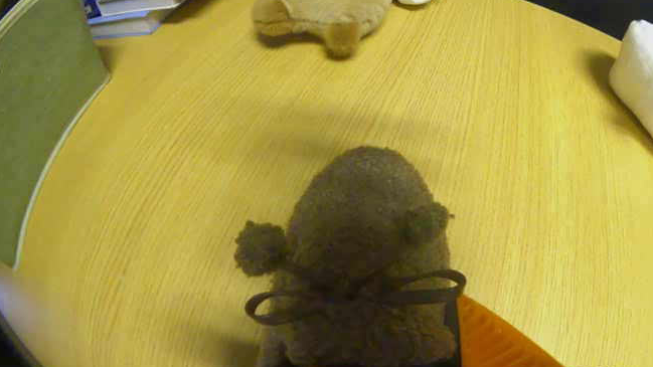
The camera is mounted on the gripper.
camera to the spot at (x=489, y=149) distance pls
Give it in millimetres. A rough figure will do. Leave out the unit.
228
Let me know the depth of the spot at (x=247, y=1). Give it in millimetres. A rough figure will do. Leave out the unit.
370
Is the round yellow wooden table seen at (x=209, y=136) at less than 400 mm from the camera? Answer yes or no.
Yes.
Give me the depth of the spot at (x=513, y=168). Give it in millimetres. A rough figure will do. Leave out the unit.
218
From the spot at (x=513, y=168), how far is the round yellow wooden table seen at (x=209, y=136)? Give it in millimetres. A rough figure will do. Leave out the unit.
241
